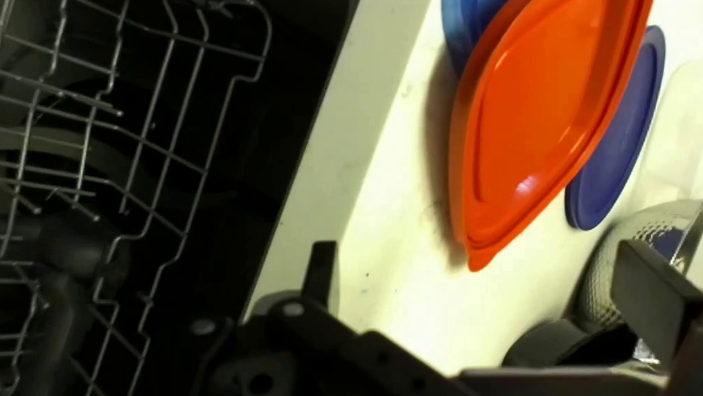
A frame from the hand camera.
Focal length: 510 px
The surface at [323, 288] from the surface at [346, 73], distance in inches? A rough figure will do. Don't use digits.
five inches
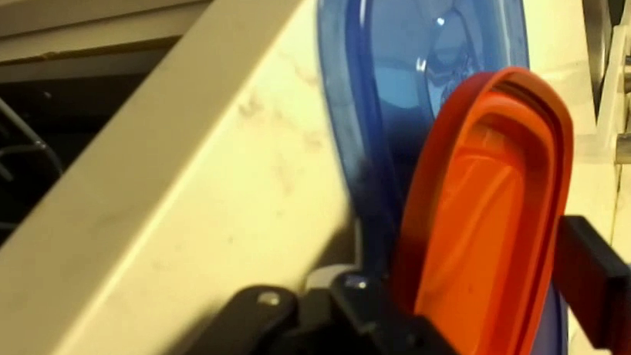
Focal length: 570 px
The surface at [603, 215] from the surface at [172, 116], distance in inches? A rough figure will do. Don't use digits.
twenty-eight inches
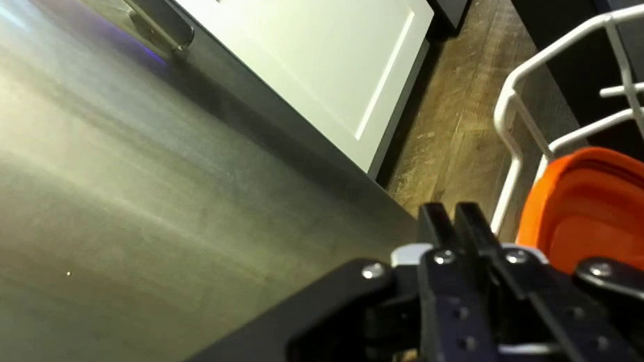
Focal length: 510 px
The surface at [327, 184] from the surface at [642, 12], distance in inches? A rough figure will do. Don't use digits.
twenty-six inches
